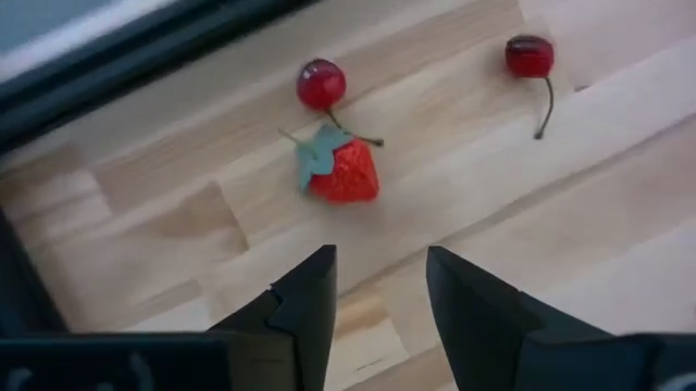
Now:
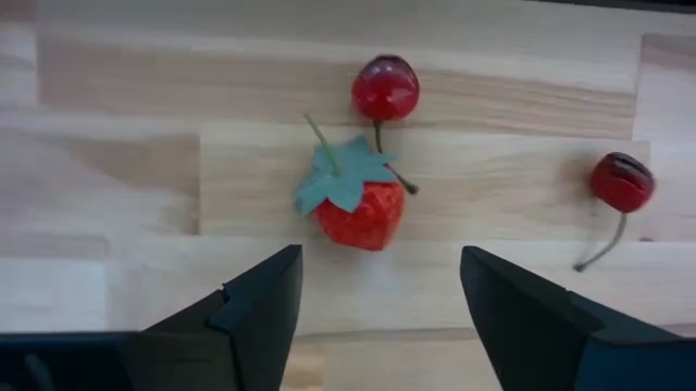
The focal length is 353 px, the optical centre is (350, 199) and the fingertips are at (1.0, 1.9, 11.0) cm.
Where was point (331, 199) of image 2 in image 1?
[314, 172]
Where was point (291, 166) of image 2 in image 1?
[288, 169]
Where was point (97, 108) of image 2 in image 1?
[147, 196]
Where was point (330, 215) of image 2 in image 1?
[322, 184]
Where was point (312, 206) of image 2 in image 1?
[305, 184]
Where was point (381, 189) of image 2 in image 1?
[346, 149]
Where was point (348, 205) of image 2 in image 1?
[327, 170]
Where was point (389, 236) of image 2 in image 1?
[374, 182]
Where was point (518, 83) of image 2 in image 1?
[415, 27]
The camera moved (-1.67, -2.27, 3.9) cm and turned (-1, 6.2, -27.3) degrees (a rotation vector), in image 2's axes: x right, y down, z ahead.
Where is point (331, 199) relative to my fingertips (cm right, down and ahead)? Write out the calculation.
Same point in image 1: (314, 172)
Lens distortion: small
Corrected for the turn = (314, 172) rotated by (1, -6.2, 27.3) degrees = (294, 143)
Disparity in y = 143 - 199 = -56 px
Pixels from centre = 143 - 199 = -56 px
Depth = (focal length * move down - pixels from centre * move ahead) / disparity = (353 * (-2.27) - (-56) * 3.9) / (-56) = (-801.31 - (-218.4)) / (-56) = -582.91 / (-56) = 10.4 cm
Right of the camera = (x - centre x) * depth / focal length = (331 - 350) * 10.4 / 353 = -0.6 cm
Down from the camera = (y - centre y) * depth / focal length = (199 - 199) * 10.4 / 353 = 0.0 cm
From the fingertips = (right, down, depth) - fingertips = (-0.6, 0.0, 10.4) - (1.0, 1.9, 11.0) = (-1.6, -1.9, -0.6) cm
Would the fingertips close on that exact spot? no
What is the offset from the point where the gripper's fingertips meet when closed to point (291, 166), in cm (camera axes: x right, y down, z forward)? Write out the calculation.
Same point in image 1: (288, 169)
Lens distortion: small
Corrected for the turn = (288, 169) rotated by (1, -6.2, 27.3) degrees = (272, 127)
Disparity in y = 127 - 166 = -39 px
Pixels from centre = 127 - 199 = -72 px
Depth = (focal length * move down - pixels from centre * move ahead) / disparity = (353 * (-2.27) - (-72) * 3.9) / (-39) = (-801.31 - (-280.8)) / (-39) = -520.51 / (-39) = 13.3 cm
Right of the camera = (x - centre x) * depth / focal length = (291 - 350) * 13.3 / 353 = -2.2 cm
Down from the camera = (y - centre y) * depth / focal length = (166 - 199) * 13.3 / 353 = -1.2 cm
From the fingertips = (right, down, depth) - fingertips = (-2.2, -1.2, 13.3) - (1.0, 1.9, 11.0) = (-3.2, -3.1, 2.3) cm
Would the fingertips close on that exact spot? no
